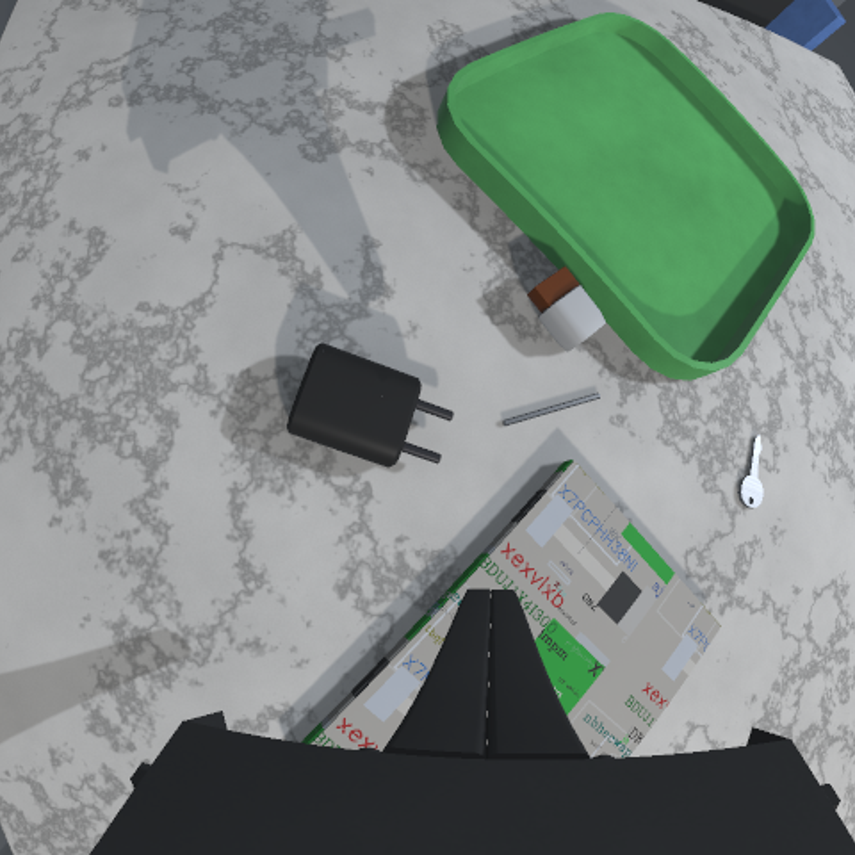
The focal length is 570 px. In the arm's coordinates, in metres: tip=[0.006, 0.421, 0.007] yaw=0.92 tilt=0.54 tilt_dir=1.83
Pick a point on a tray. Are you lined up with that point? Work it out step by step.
Tray: at (635, 186)
Where the gripper would land: (434, 585)
Gap right in the picture ≈ 0.107 m
Gap up in the picture ≈ 0.229 m
Picture right, in the arm's axes = (cos(yaw), sin(yaw)) = (cos(0.92), sin(0.92)) = (0.606, 0.796)
Picture up, in the arm's axes = (-sin(yaw), cos(yaw)) = (-0.796, 0.606)
Move = gap right × picture right + gap up × picture up = 0.107 × (0.606, 0.796) + 0.229 × (-0.796, 0.606) = (-0.117, 0.224) m
Goal = tip + move = (0.006, 0.421) + (-0.117, 0.224) = (-0.111, 0.645) m
Length of the move = √((-0.117)² + 0.224²) = 0.253 m
Lined up (within 0.02 m)? 0.253 ≥ 0.02, so no
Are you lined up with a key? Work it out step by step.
Key: at (750, 481)
Where the gripper would land: (434, 585)
Gap right in the picture ≈ 0.180 m
Gap up in the picture ≈ 0.056 m
Picture right, in the arm's axes = (cos(yaw), sin(yaw)) = (cos(0.92), sin(0.92)) = (0.606, 0.796)
Picture up, in the arm's axes = (-sin(yaw), cos(yaw)) = (-0.796, 0.606)
Move = gap right × picture right + gap up × picture up = 0.180 × (0.606, 0.796) + 0.056 × (-0.796, 0.606) = (0.065, 0.177) m
Goal = tip + move = (0.006, 0.421) + (0.065, 0.177) = (0.071, 0.598) m
Length of the move = √(0.065² + 0.177²) = 0.189 m
Lined up (within 0.02 m)? 0.189 ≥ 0.02, so no
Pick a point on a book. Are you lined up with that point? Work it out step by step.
Book: at (578, 615)
Where the gripper would land: (434, 585)
Gap right in the picture ≈ 0.063 m
Gap up in the picture ≈ -0.012 m
Picture right, in the arm's axes = (cos(yaw), sin(yaw)) = (cos(0.92), sin(0.92)) = (0.606, 0.796)
Picture up, in the arm's axes = (-sin(yaw), cos(yaw)) = (-0.796, 0.606)
Move = gap right × picture right + gap up × picture up = 0.063 × (0.606, 0.796) + (-0.012) × (-0.796, 0.606) = (0.048, 0.043) m
Goal = tip + move = (0.006, 0.421) + (0.048, 0.043) = (0.054, 0.464) m
Length of the move = √(0.048² + 0.043²) = 0.064 m
Lined up (within 0.02 m)? 0.064 ≥ 0.02, so no
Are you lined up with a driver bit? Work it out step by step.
Driver bit: at (551, 408)
Where the gripper would land: (434, 585)
Gap right in the picture ≈ 0.051 m
Gap up in the picture ≈ 0.083 m
Picture right, in the arm's axes = (cos(yaw), sin(yaw)) = (cos(0.92), sin(0.92)) = (0.606, 0.796)
Picture up, in the arm's axes = (-sin(yaw), cos(yaw)) = (-0.796, 0.606)
Move = gap right × picture right + gap up × picture up = 0.051 × (0.606, 0.796) + 0.083 × (-0.796, 0.606) = (-0.035, 0.091) m
Goal = tip + move = (0.006, 0.421) + (-0.035, 0.091) = (-0.029, 0.512) m
Length of the move = √((-0.035)² + 0.091²) = 0.097 m
Lined up (within 0.02 m)? 0.097 ≥ 0.02, so no
